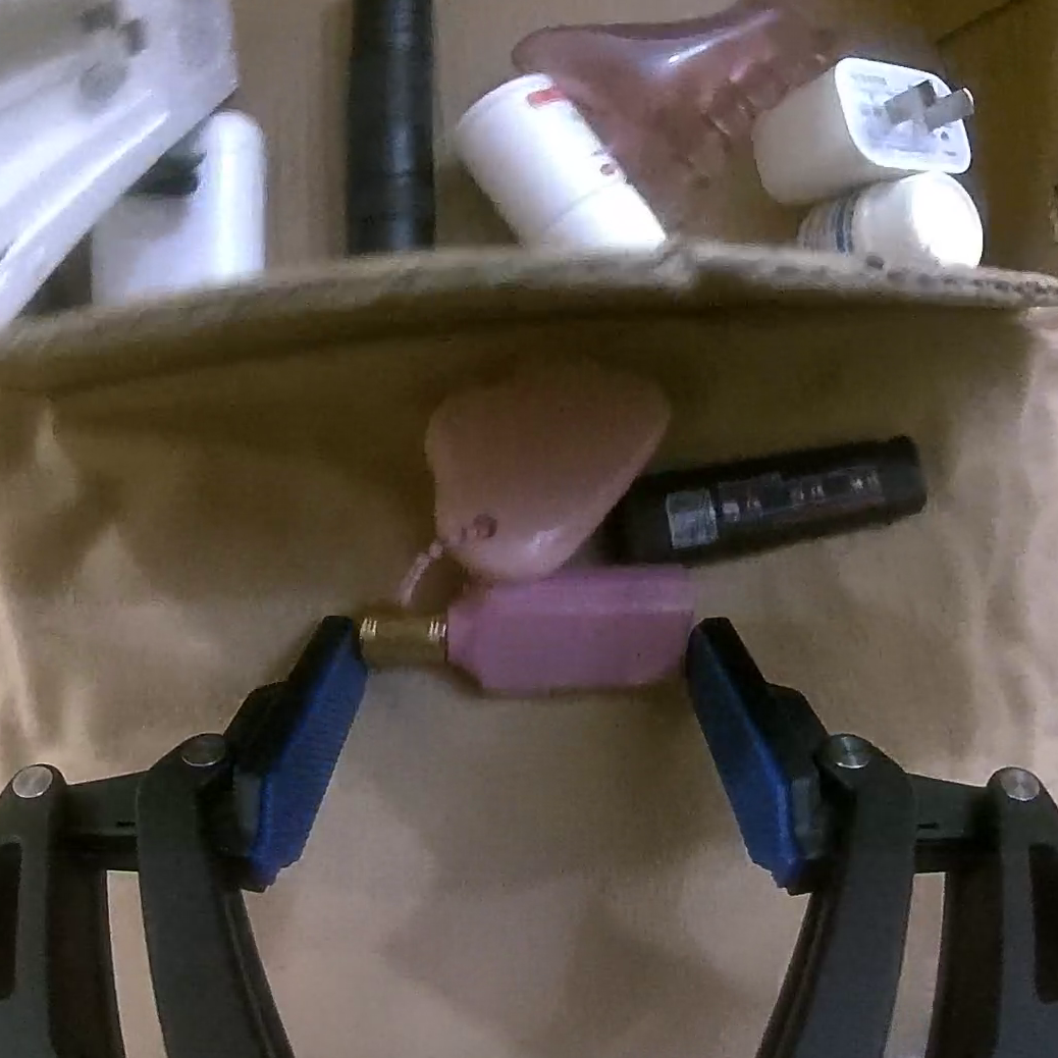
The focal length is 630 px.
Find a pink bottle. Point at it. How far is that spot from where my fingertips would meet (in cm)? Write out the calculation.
Where the fingertips would meet: at (524, 624), depth ≈ 13.1 cm
Pink bottle: at (581, 630), depth ≈ 11.0 cm
Ahead = object depth − fingertip depth = 11.0 − 13.1 = -2.1 cm
Right of the fingertips ≈ 1.0 cm
Down from the fingertips ≈ -0.4 cm
Distance = √(ahead² + right² + down²) = √((-2.1)² + 1.0² + (-0.4)²) = 2.4 cm
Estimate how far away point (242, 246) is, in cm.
11.5
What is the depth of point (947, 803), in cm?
6.3
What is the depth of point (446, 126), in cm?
13.5
